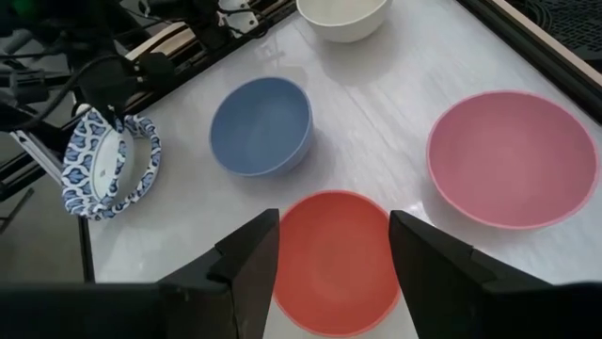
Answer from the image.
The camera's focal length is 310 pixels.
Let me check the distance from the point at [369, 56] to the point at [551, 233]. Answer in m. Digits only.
0.345
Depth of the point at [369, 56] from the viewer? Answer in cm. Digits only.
49.3
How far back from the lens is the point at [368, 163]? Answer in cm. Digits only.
43.4
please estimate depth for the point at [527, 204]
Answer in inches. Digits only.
12.6
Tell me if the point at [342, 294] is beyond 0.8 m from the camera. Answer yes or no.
No.
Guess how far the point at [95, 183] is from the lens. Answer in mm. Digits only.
528
